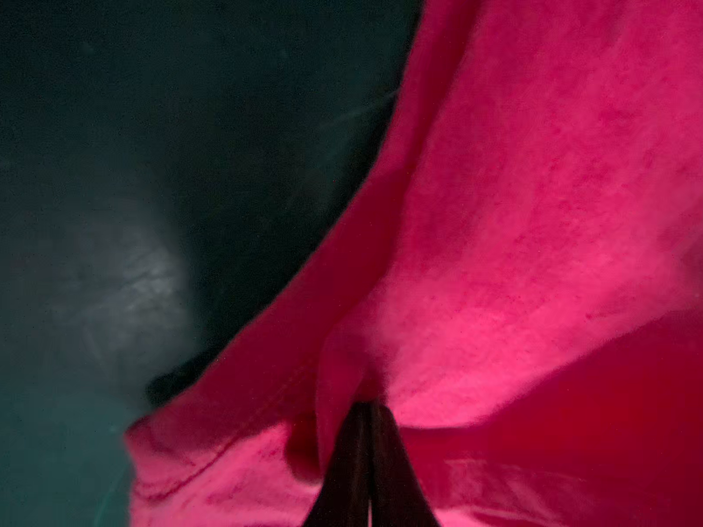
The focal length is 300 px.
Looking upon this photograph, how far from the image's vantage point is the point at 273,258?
2.91 inches

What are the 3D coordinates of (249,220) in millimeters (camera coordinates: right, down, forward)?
(-23, -9, 69)

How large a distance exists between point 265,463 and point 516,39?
0.120m

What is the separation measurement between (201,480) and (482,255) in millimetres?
98

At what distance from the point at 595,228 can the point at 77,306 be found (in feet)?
0.424

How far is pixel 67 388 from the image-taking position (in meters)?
0.077

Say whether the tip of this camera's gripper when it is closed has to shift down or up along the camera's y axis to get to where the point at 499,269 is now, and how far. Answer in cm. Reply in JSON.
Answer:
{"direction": "up", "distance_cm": 4.7}

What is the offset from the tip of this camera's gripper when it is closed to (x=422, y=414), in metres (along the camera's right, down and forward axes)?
(0.017, -0.002, 0.001)

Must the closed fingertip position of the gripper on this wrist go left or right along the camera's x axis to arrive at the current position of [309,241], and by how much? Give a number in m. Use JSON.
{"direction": "left", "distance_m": 0.017}

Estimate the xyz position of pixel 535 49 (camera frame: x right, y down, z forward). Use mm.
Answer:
(40, -43, 60)

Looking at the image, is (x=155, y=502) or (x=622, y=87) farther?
(x=155, y=502)

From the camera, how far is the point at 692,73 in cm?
6.4

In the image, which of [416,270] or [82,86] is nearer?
[82,86]

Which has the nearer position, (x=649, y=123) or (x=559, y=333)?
(x=649, y=123)

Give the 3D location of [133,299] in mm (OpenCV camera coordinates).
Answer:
(-49, 8, 71)

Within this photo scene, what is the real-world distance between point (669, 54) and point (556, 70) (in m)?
0.028

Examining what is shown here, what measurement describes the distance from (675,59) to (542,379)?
9.3 centimetres

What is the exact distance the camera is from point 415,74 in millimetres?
61

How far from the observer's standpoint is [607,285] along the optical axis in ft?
0.278

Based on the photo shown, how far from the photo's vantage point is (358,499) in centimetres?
6.6

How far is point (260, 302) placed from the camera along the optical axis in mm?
78

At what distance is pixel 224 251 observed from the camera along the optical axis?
0.233 feet

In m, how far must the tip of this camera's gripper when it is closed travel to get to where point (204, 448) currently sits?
0.048

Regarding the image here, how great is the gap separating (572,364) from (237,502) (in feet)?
0.389

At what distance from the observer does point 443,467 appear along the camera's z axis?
0.346ft
